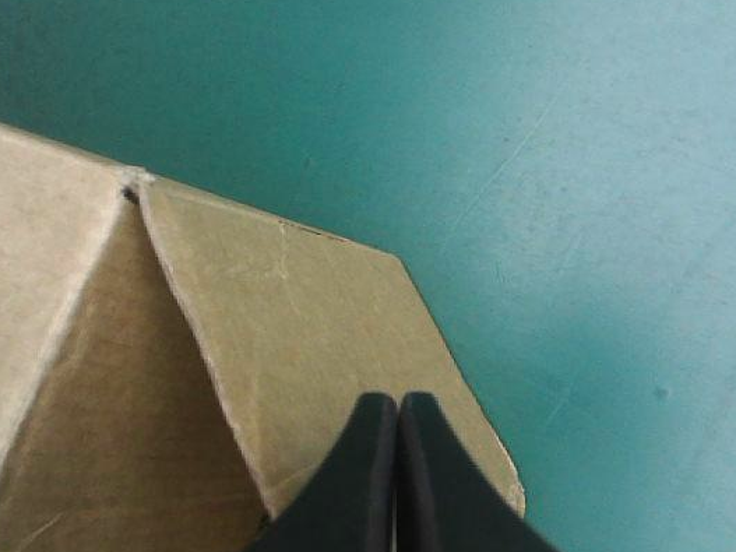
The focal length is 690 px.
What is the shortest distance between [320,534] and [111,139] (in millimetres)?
299

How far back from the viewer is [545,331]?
276mm

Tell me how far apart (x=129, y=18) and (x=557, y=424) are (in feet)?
0.884

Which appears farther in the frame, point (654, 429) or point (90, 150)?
point (90, 150)

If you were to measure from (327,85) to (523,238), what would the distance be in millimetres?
110

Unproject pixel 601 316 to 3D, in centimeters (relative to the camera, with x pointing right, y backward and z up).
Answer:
(9.2, -26.9, -1.6)

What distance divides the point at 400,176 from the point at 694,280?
0.124 m

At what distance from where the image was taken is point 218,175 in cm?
31.9

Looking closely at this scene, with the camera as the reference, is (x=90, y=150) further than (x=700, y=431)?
Yes

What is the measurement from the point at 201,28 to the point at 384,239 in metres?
0.133

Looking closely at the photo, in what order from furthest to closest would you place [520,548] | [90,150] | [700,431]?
[90,150] > [700,431] > [520,548]

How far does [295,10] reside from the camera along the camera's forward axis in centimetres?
31.0

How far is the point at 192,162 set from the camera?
0.323 m

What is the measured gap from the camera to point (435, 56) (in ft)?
0.955

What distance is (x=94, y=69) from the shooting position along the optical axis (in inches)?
13.36

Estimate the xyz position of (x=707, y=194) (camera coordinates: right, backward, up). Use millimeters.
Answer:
(129, -259, 31)

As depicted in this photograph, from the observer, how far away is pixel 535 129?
0.914ft

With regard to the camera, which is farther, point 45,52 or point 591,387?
point 45,52

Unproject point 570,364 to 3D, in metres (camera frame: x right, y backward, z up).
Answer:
(0.080, -0.272, -0.035)

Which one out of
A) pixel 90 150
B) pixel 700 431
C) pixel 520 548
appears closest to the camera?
pixel 520 548

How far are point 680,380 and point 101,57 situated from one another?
0.297 metres

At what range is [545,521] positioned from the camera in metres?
0.274

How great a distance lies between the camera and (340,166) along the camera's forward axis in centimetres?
30.3
